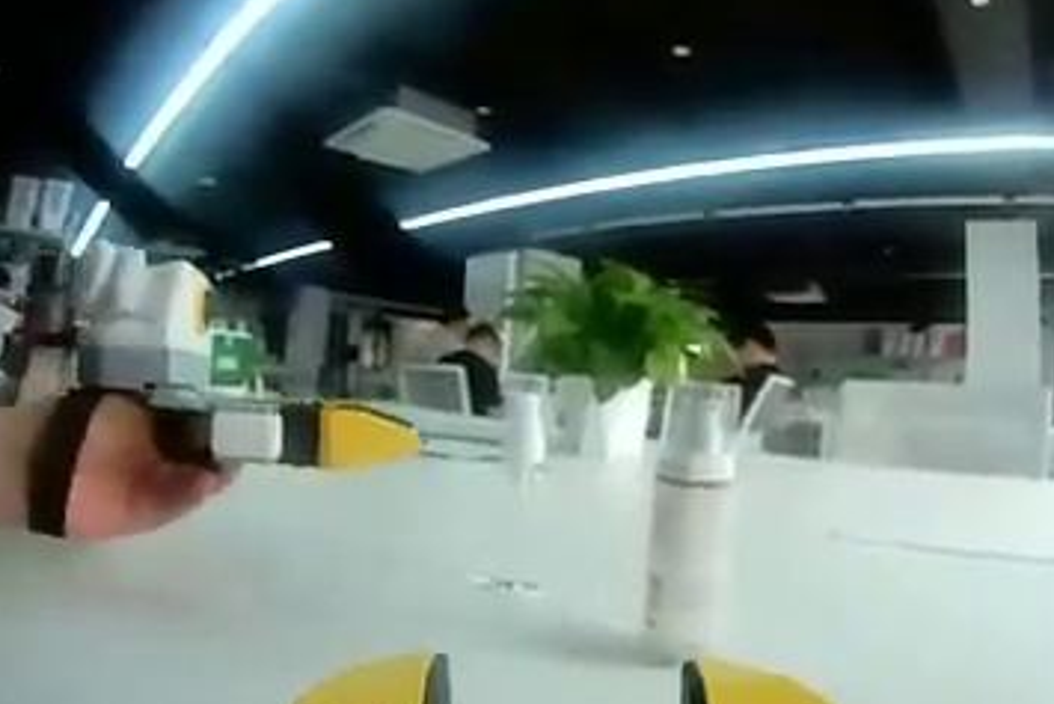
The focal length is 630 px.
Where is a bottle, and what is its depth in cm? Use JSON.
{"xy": [696, 479], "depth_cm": 25.2}
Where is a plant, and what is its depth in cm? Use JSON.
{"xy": [616, 328], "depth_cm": 94.7}
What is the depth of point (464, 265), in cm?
572.0
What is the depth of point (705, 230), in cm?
539.7
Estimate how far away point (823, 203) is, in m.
4.673
